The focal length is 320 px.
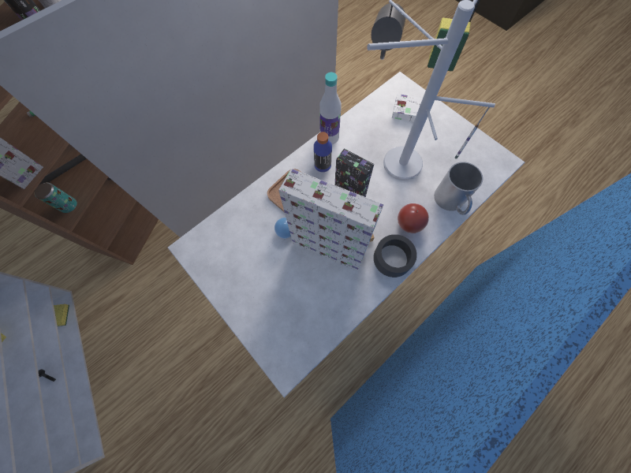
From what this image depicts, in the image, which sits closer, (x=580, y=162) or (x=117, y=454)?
(x=117, y=454)

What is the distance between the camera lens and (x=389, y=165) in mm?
951

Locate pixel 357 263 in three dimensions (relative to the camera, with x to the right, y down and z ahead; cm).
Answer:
(10.5, 6.8, 79.1)

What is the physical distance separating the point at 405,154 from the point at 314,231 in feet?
1.262

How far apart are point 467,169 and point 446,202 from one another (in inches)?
3.94

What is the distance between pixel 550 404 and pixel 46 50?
2.000 m

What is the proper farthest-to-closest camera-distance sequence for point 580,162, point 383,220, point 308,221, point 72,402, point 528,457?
1. point 580,162
2. point 72,402
3. point 528,457
4. point 383,220
5. point 308,221

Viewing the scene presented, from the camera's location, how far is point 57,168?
1.294 m

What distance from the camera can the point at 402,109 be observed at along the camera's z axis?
1006mm

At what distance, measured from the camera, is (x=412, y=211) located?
2.717ft

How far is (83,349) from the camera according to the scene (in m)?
1.453

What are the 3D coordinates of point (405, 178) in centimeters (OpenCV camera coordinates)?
(26.5, -17.0, 93.5)

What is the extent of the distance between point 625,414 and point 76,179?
2.427 metres

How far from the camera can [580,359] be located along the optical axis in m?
1.388

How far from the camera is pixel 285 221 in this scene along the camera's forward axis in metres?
0.846

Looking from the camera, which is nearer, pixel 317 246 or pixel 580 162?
pixel 317 246

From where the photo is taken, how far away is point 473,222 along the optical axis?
1631 millimetres
